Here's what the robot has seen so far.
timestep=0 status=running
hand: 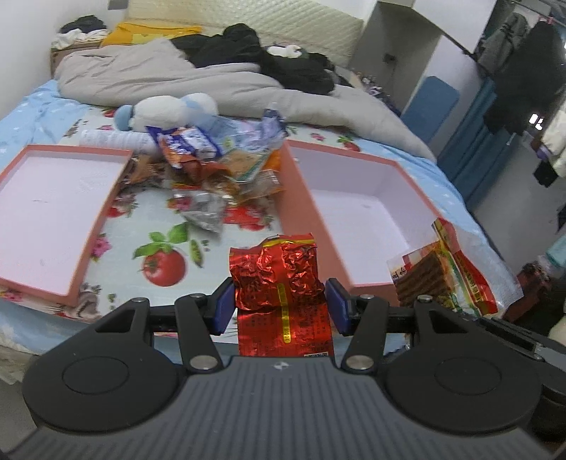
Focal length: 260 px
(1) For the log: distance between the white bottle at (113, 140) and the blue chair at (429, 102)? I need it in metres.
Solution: ~1.942 m
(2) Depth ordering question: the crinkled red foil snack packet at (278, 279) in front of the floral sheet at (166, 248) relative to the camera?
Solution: Yes
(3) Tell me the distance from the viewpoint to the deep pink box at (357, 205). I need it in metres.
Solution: ~0.618 m
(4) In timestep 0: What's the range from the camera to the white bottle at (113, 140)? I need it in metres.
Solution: ~0.454 m
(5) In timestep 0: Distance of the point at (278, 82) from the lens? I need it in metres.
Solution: ~0.896 m
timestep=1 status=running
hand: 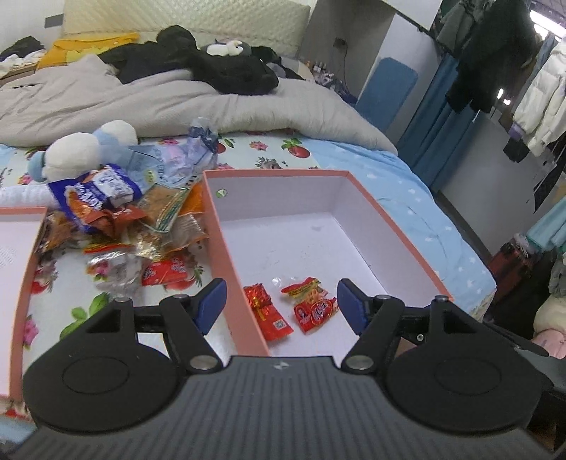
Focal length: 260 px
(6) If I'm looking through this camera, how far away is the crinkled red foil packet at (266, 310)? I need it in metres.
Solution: ~0.373 m
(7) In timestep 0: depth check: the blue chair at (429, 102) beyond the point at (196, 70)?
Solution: Yes
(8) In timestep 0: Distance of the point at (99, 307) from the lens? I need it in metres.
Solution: ~0.275 m
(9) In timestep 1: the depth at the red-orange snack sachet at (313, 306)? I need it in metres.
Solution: ~0.396 m
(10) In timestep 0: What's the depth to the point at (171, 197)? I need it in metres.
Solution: ~0.465 m
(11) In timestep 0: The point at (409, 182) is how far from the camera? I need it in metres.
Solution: ~0.561 m
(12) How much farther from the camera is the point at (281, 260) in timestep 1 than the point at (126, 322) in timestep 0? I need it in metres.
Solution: 0.388 m
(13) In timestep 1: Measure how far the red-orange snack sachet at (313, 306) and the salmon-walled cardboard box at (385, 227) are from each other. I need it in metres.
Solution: ~0.195 m
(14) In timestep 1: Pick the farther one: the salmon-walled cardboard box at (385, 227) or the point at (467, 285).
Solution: The point at (467, 285)
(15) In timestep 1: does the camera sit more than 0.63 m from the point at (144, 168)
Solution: No
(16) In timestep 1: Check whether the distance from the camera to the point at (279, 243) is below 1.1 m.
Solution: Yes
